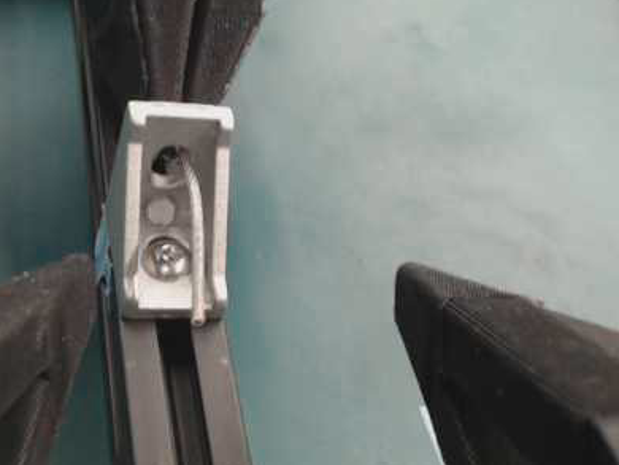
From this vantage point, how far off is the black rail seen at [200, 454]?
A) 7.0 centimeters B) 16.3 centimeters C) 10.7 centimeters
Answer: B
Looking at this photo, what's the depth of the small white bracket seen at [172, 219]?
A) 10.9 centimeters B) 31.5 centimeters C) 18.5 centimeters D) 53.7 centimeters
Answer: C
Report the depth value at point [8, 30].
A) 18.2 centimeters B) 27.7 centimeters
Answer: B
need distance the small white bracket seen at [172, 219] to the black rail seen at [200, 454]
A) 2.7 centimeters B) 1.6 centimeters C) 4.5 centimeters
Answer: C
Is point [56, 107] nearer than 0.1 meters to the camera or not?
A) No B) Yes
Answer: A
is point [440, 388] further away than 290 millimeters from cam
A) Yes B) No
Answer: B
